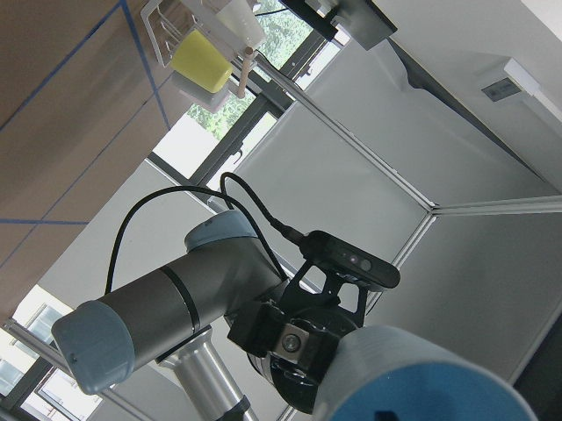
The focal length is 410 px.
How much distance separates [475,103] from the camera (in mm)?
2907

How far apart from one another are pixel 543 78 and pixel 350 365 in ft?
9.005

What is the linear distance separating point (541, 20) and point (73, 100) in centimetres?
226.5

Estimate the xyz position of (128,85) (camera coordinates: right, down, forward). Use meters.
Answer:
(-0.301, -0.252, 0.805)

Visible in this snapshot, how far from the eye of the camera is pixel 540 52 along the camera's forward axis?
2.187m

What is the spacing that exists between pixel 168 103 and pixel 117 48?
0.459m

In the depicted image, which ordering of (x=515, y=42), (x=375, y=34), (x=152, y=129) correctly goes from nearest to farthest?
(x=375, y=34) < (x=152, y=129) < (x=515, y=42)

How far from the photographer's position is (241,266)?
0.457 metres

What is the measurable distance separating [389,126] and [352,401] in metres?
2.991

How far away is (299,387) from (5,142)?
53.7cm

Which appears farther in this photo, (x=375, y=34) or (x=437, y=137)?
(x=437, y=137)

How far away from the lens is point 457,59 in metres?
2.637

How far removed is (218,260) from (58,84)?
371mm

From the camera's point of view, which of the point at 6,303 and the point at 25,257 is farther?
the point at 6,303

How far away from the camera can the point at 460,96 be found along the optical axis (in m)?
2.953

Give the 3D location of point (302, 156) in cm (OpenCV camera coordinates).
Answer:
(14.2, -38.0, 275.3)

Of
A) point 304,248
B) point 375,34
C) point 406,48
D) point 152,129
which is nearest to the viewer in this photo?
point 304,248

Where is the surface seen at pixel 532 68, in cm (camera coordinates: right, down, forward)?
(143.0, -82.2, 231.5)

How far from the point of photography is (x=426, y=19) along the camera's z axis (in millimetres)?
2526

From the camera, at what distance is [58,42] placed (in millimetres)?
515

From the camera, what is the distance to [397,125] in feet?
9.701

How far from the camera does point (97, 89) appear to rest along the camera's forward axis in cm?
69.7

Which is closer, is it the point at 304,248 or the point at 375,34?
the point at 304,248
